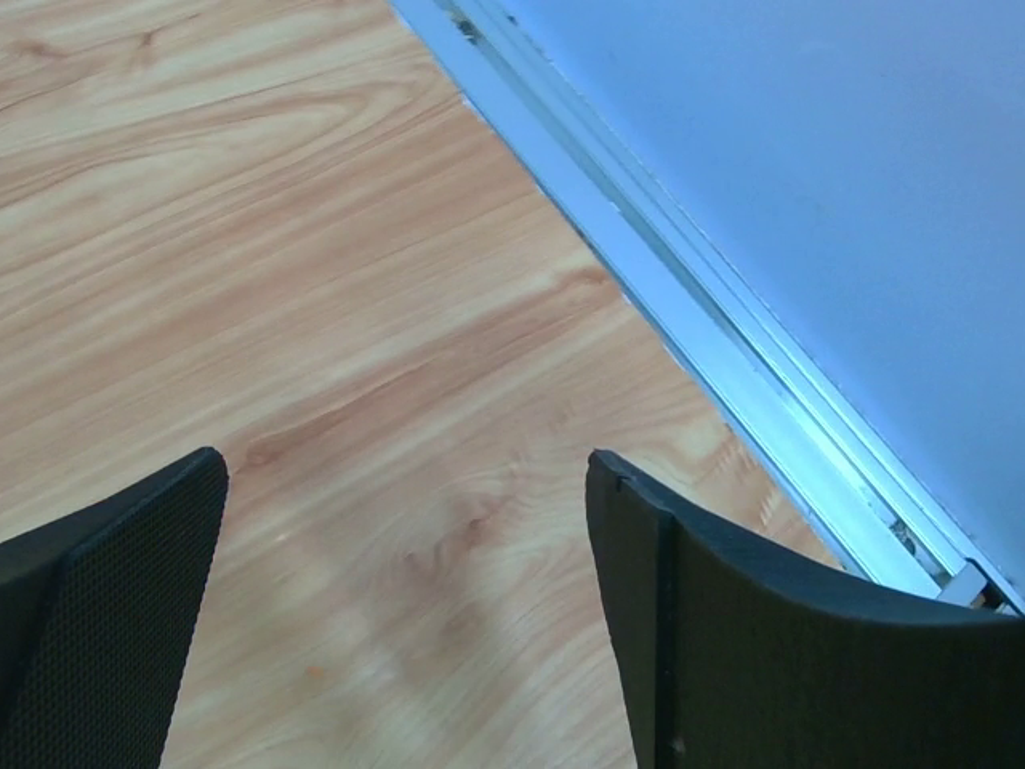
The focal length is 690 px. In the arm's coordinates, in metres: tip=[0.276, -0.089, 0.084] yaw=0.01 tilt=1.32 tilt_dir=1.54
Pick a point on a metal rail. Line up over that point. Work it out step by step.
Metal rail: pixel (721, 353)
Where the gripper would land: (380, 541)
Error right in the picture ≈ 0.133 m
Error up in the picture ≈ 0.081 m
Picture right, in the arm's axes = (cos(yaw), sin(yaw)) = (cos(0.01), sin(0.01)) = (1.000, 0.010)
Picture up, in the arm's axes = (-sin(yaw), cos(yaw)) = (-0.010, 1.000)
Move = error right · picture right + error up · picture up = 0.133 · (1.000, 0.010) + 0.081 · (-0.010, 1.000) = (0.132, 0.082) m
New position = tip + move = (0.276, -0.089) + (0.132, 0.082) = (0.408, -0.007) m
Length of the move = √(0.132² + 0.082²) = 0.155 m
Lined up to begin with (within 0.02 m)? 0.155 ≥ 0.02, so no
